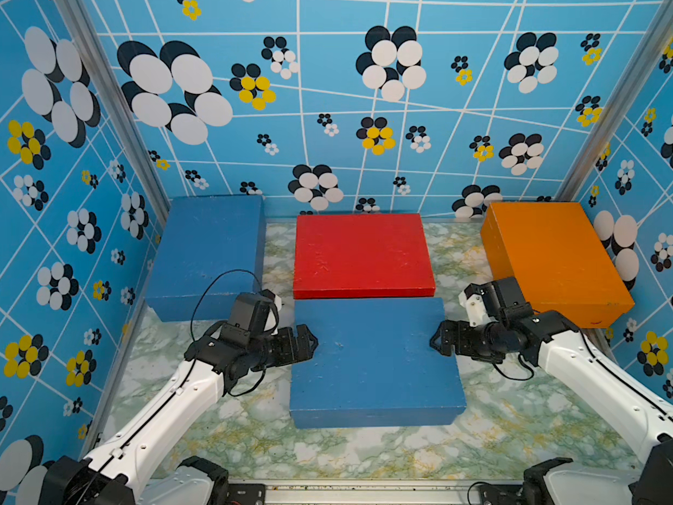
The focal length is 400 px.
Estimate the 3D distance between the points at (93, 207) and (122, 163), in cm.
18.8
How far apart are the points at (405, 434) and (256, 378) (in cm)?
34.8
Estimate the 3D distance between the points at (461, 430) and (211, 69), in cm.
96.8
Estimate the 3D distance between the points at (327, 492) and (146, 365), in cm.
49.7
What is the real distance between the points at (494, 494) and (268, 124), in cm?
95.5
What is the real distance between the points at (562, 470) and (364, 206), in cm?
82.7
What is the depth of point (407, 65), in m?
0.915
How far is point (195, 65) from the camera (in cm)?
90.3
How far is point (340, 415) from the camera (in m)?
0.786
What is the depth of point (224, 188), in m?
1.184
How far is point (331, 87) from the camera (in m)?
0.949
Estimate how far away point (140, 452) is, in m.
0.444
